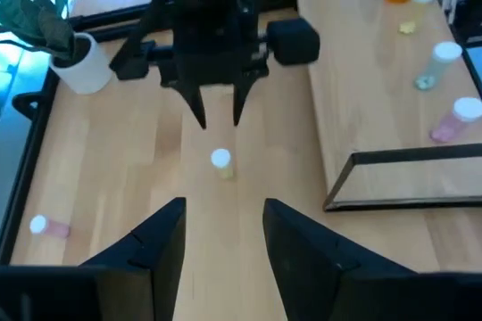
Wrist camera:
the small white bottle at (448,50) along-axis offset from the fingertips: 27 cm.
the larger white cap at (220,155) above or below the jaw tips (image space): Above.
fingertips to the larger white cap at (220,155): 29 cm.
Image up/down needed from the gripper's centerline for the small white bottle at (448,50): Up.
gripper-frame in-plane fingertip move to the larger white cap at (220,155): 2 cm right / 7 cm down.
